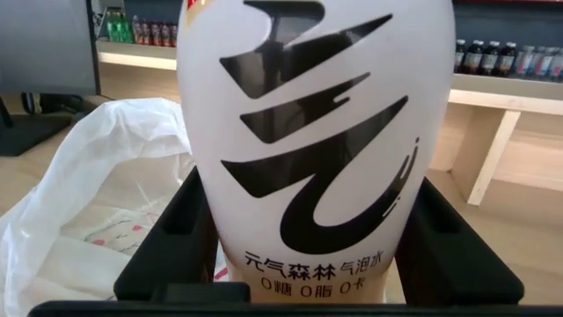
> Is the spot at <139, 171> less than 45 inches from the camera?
Yes
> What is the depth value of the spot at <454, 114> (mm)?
About 508 millimeters
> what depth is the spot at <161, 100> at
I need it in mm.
About 433 millimeters
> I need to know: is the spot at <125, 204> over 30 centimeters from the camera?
Yes
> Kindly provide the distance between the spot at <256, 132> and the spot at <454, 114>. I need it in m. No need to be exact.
About 0.55 meters
